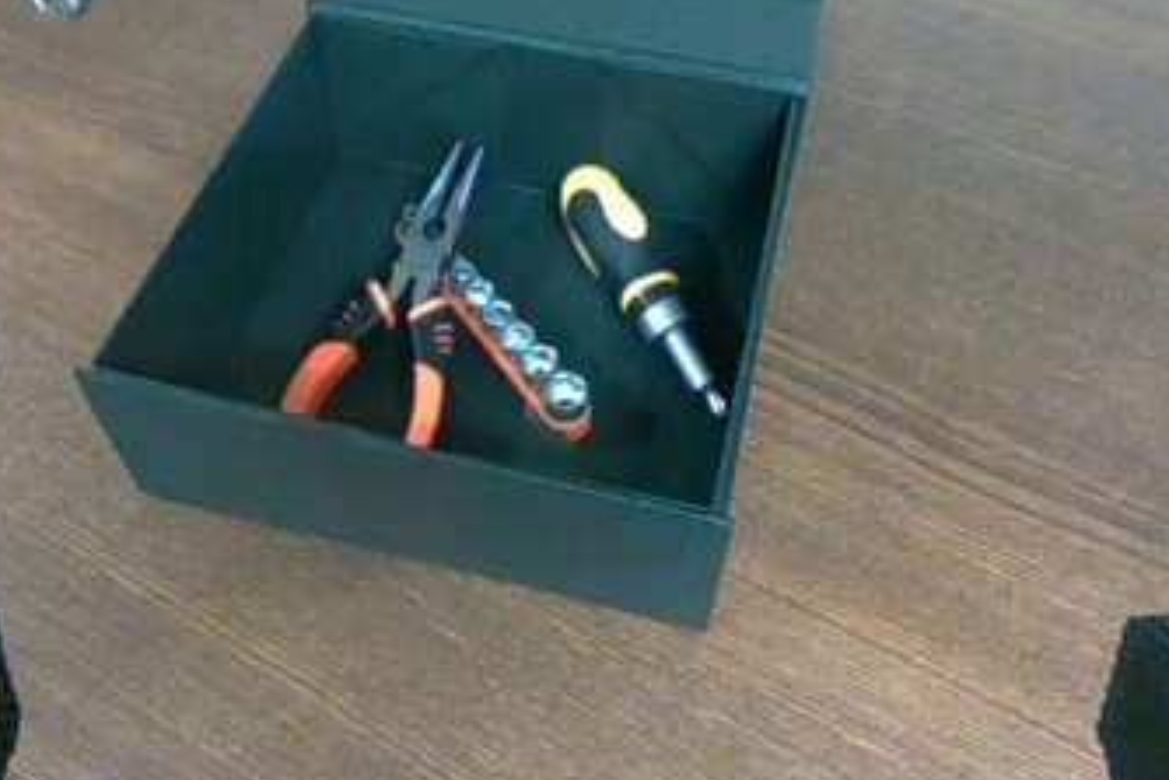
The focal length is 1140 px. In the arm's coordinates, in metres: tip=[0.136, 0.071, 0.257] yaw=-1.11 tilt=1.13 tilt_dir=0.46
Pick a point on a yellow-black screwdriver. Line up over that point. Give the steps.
Yellow-black screwdriver: at (610, 229)
Spot straight below the gripper: below the picture
Error right in the picture ~ 0.020 m
Error up in the picture ~ 0.263 m
Picture right, in the arm's axes = (cos(yaw), sin(yaw)) = (cos(-1.11), sin(-1.11)) = (0.445, -0.896)
Picture up, in the arm's axes = (-sin(yaw), cos(yaw)) = (0.896, 0.445)
Move = error right * picture right + error up * picture up = 0.020 * (0.445, -0.896) + 0.263 * (0.896, 0.445) = (0.245, 0.099) m
New position = tip + move = (0.136, 0.071) + (0.245, 0.099) = (0.381, 0.170) m
Length of the move = sqrt(0.245**2 + 0.099**2) = 0.264 m
Lined up before the move (within 0.02 m)? 0.264 >= 0.02, so no
